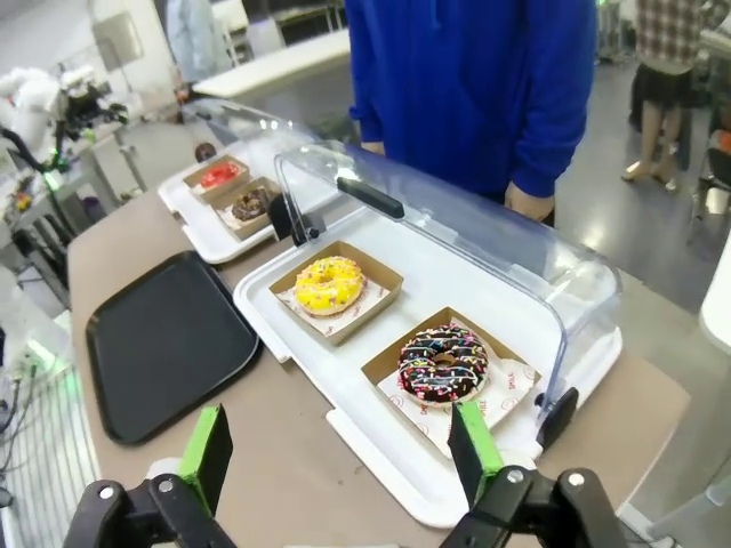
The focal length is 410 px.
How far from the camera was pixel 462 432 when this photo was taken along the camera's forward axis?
116mm

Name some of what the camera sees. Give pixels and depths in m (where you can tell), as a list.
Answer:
- yellow-glazed donut (329, 283): 0.539 m
- clear lid (457, 228)
- black tray (160, 341): 0.582 m
- sprinkled chocolate donut (442, 363)

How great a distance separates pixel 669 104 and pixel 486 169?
1725 millimetres

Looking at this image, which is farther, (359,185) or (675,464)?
(675,464)

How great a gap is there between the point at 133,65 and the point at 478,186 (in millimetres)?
4958

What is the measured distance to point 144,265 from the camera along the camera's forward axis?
740 mm

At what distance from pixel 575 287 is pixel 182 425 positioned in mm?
467

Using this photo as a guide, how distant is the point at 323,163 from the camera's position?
0.465 meters

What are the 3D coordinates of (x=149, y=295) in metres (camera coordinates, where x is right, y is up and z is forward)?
(-0.389, -0.023, 0.671)

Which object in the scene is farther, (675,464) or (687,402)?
(675,464)

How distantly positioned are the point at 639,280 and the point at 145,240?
1684 millimetres

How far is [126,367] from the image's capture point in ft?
1.828

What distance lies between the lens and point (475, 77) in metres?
0.534

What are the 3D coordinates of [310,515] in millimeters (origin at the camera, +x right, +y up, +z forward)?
(-55, -231, 363)

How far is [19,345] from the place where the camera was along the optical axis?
686mm

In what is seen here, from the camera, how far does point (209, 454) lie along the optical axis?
10.6 cm

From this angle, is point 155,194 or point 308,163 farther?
point 155,194

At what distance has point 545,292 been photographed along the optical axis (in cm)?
27.5
